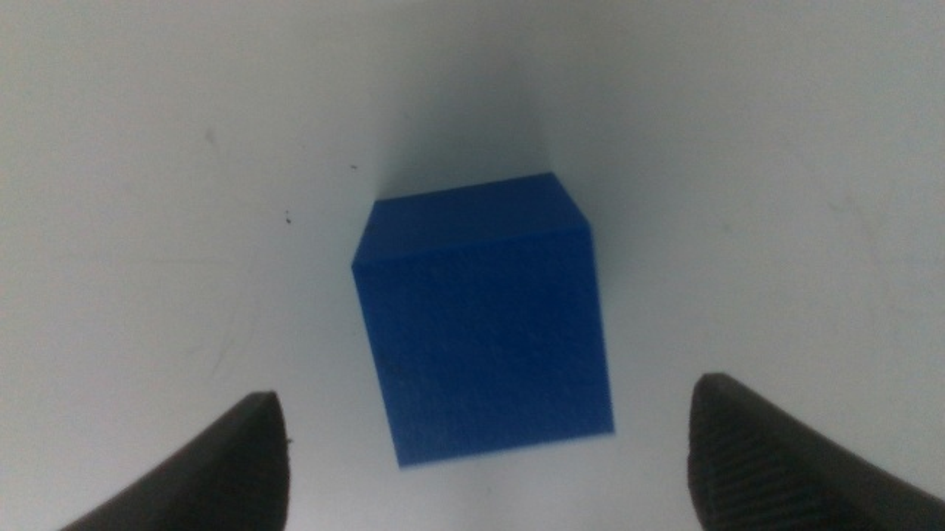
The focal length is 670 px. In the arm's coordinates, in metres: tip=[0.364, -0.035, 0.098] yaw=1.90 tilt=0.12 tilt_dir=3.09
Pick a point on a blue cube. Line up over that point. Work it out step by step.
Blue cube: pixel (474, 264)
Where the gripper would land: (494, 391)
Error right in the picture ≈ -0.002 m
Error up in the picture ≈ 0.027 m
Picture right, in the arm's axes = (cos(yaw), sin(yaw)) = (cos(1.90), sin(1.90)) = (-0.323, 0.946)
Picture up, in the arm's axes = (-sin(yaw), cos(yaw)) = (-0.946, -0.323)
Move = error right × picture right + error up × picture up = -0.002 × (-0.323, 0.946) + 0.027 × (-0.946, -0.323) = (-0.025, -0.011) m
New position = tip + move = (0.364, -0.035) + (-0.025, -0.011) = (0.339, -0.046) m
Distance to move = √((-0.025)² + (-0.011)²) = 0.027 m
Lined up before moving (within 0.02 m)? 0.027 ≥ 0.02, so no
